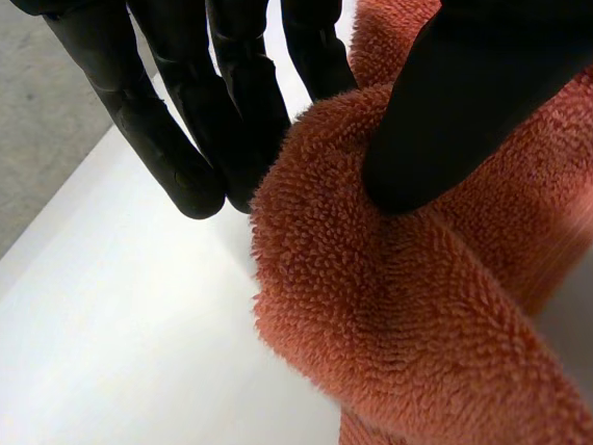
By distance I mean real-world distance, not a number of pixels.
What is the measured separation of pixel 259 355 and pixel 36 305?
0.30 m

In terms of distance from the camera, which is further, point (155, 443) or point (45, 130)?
point (45, 130)

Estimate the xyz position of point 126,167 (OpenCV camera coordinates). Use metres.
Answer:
(-0.177, -0.057, 0.424)

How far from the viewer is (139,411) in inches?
7.60

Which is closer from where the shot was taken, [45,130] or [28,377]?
[28,377]

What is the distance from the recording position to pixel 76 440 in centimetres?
21.2

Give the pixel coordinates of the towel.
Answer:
(400,318)

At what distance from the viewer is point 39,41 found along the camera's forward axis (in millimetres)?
519

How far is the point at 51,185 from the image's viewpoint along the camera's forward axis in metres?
0.59

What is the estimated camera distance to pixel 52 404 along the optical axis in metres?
0.25

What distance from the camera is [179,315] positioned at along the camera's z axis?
21.6cm

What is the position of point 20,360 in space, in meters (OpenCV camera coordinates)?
(-0.214, 0.107, 0.315)

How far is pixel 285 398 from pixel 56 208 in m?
0.49

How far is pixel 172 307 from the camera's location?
0.23 meters

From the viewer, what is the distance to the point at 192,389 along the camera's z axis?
17.8cm

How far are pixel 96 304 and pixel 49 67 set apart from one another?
40.6 cm

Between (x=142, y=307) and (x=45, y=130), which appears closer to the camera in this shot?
(x=142, y=307)

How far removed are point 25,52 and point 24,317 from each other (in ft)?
1.16
